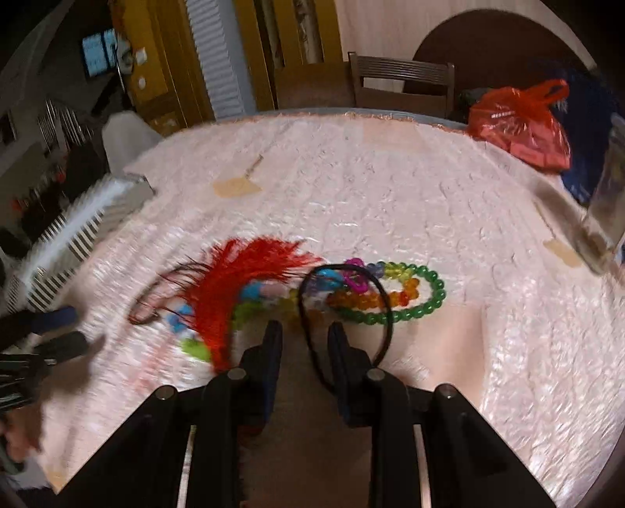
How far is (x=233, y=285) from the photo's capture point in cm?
14.7

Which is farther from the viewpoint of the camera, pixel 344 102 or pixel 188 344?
pixel 344 102

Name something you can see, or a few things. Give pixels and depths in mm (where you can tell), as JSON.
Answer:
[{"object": "red feather tassel", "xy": [242, 281], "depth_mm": 151}, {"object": "red plastic bag", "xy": [520, 121]}, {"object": "clear container", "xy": [606, 203]}]

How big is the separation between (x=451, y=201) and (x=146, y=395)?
30.1cm

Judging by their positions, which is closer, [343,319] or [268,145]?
[343,319]

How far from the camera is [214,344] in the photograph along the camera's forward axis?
0.402ft

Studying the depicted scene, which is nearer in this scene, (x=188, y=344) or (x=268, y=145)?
(x=188, y=344)

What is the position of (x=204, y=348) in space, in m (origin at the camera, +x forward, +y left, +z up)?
(0.130, 0.058, -0.049)

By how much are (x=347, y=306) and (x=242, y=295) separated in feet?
0.210

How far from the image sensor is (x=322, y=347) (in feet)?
0.413

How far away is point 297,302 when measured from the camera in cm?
14.6

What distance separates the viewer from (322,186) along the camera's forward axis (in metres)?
0.236

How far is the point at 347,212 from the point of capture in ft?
0.662

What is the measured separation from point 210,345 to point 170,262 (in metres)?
0.108

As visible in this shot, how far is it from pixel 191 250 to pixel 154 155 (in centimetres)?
47.7

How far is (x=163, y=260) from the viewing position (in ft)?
0.642

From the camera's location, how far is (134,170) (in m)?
0.438

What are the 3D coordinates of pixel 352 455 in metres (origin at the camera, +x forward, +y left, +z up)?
(0.085, -0.024, -0.088)
